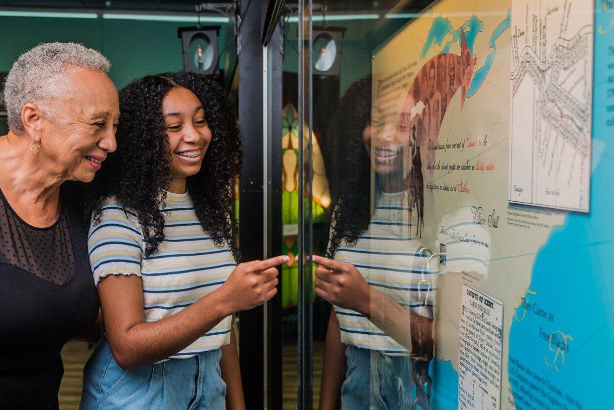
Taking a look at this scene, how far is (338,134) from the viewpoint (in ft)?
3.86

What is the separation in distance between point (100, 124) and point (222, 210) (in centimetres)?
46

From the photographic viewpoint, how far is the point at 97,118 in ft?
4.43

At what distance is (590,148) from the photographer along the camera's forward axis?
43 cm

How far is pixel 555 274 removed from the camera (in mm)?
478

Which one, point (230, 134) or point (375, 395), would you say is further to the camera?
point (230, 134)

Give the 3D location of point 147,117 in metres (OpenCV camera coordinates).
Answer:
(-0.37, -0.20, 1.58)

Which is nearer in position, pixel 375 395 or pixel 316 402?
pixel 375 395

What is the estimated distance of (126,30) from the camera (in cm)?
794

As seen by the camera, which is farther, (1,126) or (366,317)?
(1,126)

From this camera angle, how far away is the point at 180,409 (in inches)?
59.4

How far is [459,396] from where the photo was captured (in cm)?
70

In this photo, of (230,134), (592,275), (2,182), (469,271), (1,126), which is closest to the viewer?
(592,275)

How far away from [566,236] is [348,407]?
79cm

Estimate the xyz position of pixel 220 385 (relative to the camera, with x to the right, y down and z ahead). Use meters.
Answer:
(-0.21, 0.43, 1.61)

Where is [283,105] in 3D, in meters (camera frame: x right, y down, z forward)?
(-0.07, -0.29, 2.00)

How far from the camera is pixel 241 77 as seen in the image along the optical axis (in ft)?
8.78

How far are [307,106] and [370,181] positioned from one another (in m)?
0.41

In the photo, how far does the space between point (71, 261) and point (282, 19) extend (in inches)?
36.4

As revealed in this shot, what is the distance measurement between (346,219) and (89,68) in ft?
2.10

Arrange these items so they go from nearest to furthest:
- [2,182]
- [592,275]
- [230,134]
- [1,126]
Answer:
[592,275] < [2,182] < [230,134] < [1,126]

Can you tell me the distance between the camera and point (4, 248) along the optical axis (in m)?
1.29

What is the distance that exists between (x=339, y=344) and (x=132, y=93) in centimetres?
82
